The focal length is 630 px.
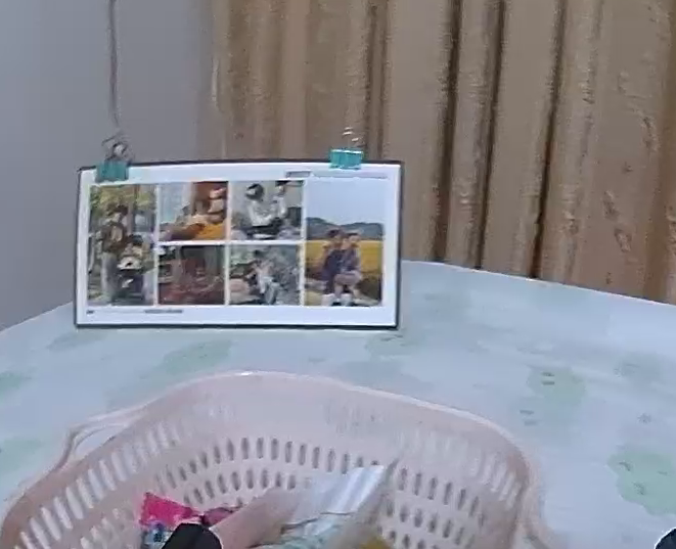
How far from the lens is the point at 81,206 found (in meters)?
0.536

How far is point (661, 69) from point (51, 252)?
1055 mm

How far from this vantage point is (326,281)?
1.746 ft

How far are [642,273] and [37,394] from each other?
879 mm

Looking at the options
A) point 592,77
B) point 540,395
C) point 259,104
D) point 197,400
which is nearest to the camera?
point 197,400

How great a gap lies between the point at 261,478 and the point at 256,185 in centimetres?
31.0

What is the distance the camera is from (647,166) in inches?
35.78

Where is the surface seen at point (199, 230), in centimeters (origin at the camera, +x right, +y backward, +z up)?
(-11.9, -53.5, 3.9)

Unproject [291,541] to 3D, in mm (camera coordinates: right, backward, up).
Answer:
(-16, -186, -83)

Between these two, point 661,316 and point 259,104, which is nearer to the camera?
point 661,316

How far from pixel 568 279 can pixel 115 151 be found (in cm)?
83.7

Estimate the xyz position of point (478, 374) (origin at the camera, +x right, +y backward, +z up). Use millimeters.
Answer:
(101, -445, -72)

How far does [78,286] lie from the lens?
53.6 centimetres

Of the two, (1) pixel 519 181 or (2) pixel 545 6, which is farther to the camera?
(1) pixel 519 181

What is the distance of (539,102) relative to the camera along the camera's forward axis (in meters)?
0.894

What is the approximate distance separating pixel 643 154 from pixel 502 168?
0.233 m

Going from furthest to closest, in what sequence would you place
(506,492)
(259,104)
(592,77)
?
(259,104), (592,77), (506,492)

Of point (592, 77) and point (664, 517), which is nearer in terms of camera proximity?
point (664, 517)

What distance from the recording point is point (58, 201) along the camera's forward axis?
1.037 meters

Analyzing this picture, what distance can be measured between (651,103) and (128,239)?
798 mm

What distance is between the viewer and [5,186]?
93.4cm

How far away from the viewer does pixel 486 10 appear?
92.0 cm

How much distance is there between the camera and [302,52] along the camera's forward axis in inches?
46.16
